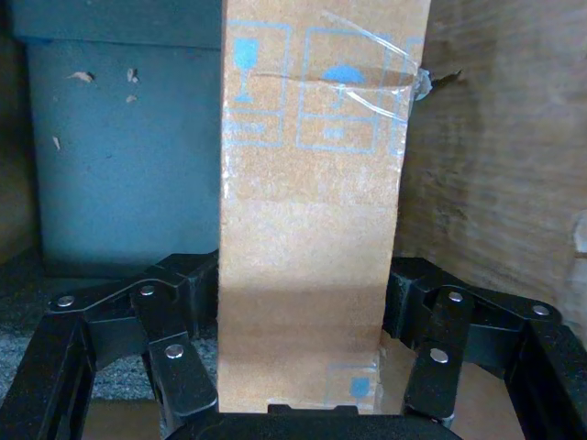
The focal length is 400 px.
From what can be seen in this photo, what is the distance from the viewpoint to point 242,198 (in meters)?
0.115

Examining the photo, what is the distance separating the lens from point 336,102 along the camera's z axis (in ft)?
0.373

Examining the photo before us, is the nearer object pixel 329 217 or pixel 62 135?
pixel 329 217

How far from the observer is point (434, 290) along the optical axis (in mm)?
118

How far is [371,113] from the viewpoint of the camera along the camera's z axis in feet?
0.378

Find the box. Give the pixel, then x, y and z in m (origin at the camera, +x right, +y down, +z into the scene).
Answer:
[309, 182], at (0.004, -0.011, 0.116)

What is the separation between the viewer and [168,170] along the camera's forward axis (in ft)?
0.995

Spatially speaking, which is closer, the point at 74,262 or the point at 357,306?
the point at 357,306

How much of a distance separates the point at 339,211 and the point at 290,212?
0.048ft

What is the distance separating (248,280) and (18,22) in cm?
25.8

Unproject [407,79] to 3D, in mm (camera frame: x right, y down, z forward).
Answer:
(32, -40, 115)

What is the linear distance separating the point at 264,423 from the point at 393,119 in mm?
86

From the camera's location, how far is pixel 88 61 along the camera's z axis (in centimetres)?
27.3

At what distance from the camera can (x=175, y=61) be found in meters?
0.280

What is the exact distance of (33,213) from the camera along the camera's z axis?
0.367 m

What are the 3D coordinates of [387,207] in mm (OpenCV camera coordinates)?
(28, -4, 120)

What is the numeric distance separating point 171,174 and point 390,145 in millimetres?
224

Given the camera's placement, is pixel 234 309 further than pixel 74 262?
No
